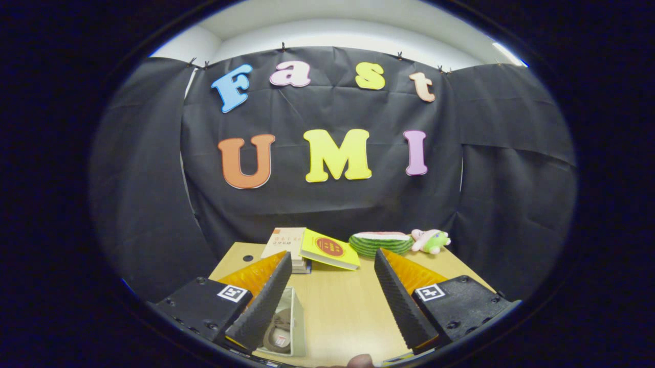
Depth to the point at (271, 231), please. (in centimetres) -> 91.5 centimetres
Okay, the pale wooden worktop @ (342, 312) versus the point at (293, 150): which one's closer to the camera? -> The pale wooden worktop @ (342, 312)
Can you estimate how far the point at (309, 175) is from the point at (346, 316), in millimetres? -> 754 millimetres
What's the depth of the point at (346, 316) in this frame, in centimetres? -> 39.0 centimetres
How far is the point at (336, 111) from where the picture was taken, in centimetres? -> 81.8 centimetres
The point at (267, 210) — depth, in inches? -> 34.9 inches
